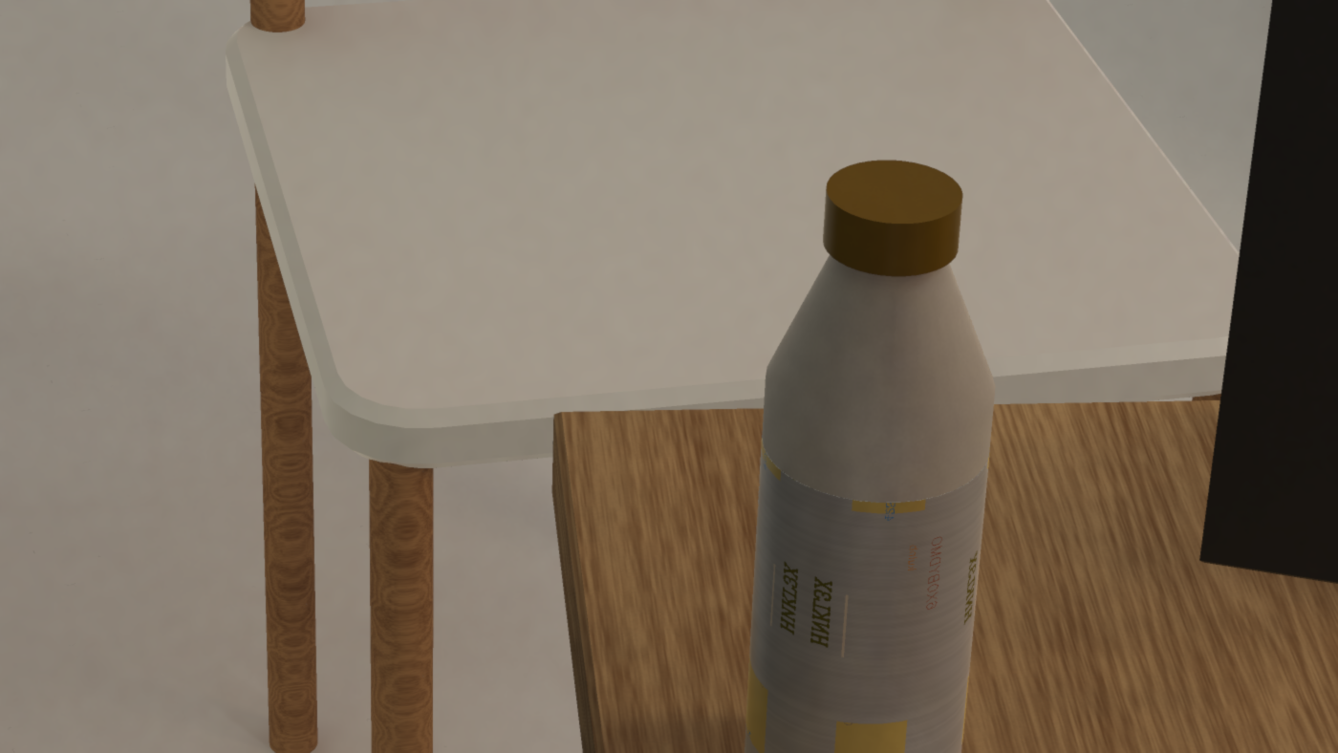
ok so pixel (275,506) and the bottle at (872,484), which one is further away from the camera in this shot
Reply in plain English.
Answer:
Pixel (275,506) is the more distant one.
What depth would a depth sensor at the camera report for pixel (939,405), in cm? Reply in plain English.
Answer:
That's 80.7 cm.
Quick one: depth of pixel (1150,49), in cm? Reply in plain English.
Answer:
That's 297.2 cm.
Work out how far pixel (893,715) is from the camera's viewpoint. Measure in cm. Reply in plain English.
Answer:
Its depth is about 84.4 cm.
